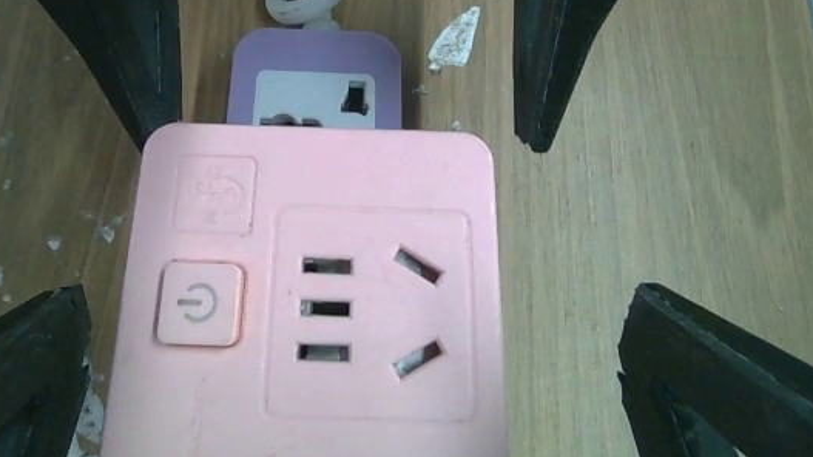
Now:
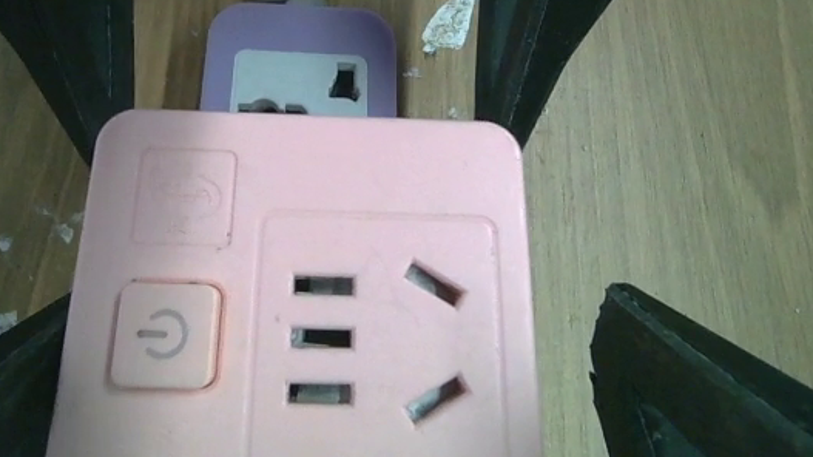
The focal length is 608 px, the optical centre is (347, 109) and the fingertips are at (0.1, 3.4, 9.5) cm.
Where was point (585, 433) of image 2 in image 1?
[578, 419]
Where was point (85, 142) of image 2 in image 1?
[138, 138]
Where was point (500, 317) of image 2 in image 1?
[472, 293]
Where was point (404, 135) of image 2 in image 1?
[396, 142]
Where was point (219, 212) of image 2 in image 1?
[242, 206]
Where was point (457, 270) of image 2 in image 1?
[437, 255]
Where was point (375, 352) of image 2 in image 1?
[368, 320]
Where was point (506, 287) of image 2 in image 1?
[478, 269]
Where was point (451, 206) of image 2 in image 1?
[433, 201]
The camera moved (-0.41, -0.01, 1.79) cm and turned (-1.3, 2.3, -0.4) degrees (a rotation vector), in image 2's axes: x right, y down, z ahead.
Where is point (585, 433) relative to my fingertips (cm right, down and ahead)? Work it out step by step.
Same point in image 1: (578, 419)
Lens distortion: small
Corrected for the turn = (578, 419) rotated by (1.3, -2.3, 0.4) degrees = (546, 399)
Parallax in x = 546 - 585 = -39 px
Pixels from centre = 546 - 347 = 199 px
Depth = (focal length * move right - pixels from centre * move ahead) / parallax = (608 * (-0.41) - 199 * 1.79) / (-39) = (-249.28 - 356.21) / (-39) = -605.49 / (-39) = 15.5 cm
Right of the camera = (x - centre x) * depth / focal length = (585 - 347) * 15.5 / 608 = 6.1 cm
Down from the camera = (y - centre y) * depth / focal length = (433 - 109) * 15.5 / 608 = 8.3 cm
Offset = (right, down, depth) - fingertips = (6.1, 8.3, 15.5) - (0.1, 3.4, 9.5) = (6.0, 4.9, 6.0) cm
Is that point where the fingertips would close? no
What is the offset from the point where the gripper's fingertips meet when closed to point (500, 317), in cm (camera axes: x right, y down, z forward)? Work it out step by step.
Same point in image 1: (472, 293)
Lens distortion: small
Corrected for the turn = (472, 293) rotated by (1.3, -2.3, 0.4) degrees = (445, 278)
Parallax in x = 445 - 500 = -55 px
Pixels from centre = 445 - 347 = 98 px
Depth = (focal length * move right - pixels from centre * move ahead) / parallax = (608 * (-0.41) - 98 * 1.79) / (-55) = (-249.28 - 175.42) / (-55) = -424.7 / (-55) = 7.7 cm
Right of the camera = (x - centre x) * depth / focal length = (500 - 347) * 7.7 / 608 = 1.9 cm
Down from the camera = (y - centre y) * depth / focal length = (317 - 109) * 7.7 / 608 = 2.6 cm
Offset = (right, down, depth) - fingertips = (1.9, 2.6, 7.7) - (0.1, 3.4, 9.5) = (1.8, -0.8, -1.8) cm
Is that point where the fingertips would close? maybe
